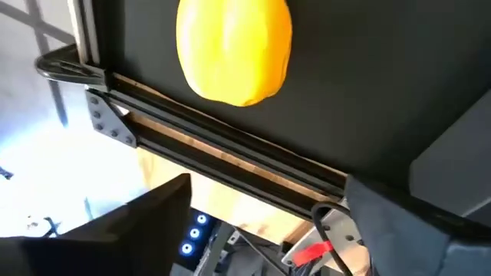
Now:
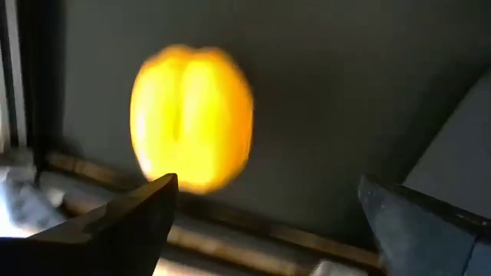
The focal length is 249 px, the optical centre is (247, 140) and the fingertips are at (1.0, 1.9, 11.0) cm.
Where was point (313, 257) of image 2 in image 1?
[336, 188]
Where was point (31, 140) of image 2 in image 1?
[102, 61]
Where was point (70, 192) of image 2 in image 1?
[134, 111]
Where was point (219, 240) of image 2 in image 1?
[255, 162]
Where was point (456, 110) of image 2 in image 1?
out of view
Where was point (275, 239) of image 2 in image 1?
[304, 169]
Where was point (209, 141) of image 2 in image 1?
[249, 57]
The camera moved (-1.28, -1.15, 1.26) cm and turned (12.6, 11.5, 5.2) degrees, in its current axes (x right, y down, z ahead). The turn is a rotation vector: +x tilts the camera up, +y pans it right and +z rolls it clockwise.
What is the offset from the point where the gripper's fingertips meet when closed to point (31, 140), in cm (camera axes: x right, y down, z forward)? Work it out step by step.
Match in image 1: (102, 61)
Lens distortion: small, but the point shifts too little to triangulate reliably
Estimated depth ≈ 20.2 cm
Right of the camera ≈ -17.7 cm
Down from the camera ≈ 0.0 cm
From the fingertips = (right, down, depth) − fingertips = (-17.7, 0.0, 20.2) − (1.0, 1.9, 11.0) = (-18.7, -1.9, 9.2) cm
Between the fingers? no
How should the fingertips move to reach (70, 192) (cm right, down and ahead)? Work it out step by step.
Match in image 1: (134, 111)
Lens distortion: small, but the point shifts too little to triangulate reliably
Estimated depth ≈ 21.2 cm
Right of the camera = (x − centre x) × depth ÷ focal length = (70 − 247) × 21.2 ÷ 249 = -15.1 cm
Down from the camera = (y − centre y) × depth ÷ focal length = (192 − 140) × 21.2 ÷ 249 = 4.4 cm
From the fingertips = (right, down, depth) − fingertips = (-15.1, 4.4, 21.2) − (1.0, 1.9, 11.0) = (-16.1, 2.5, 10.2) cm
Between the fingers? no
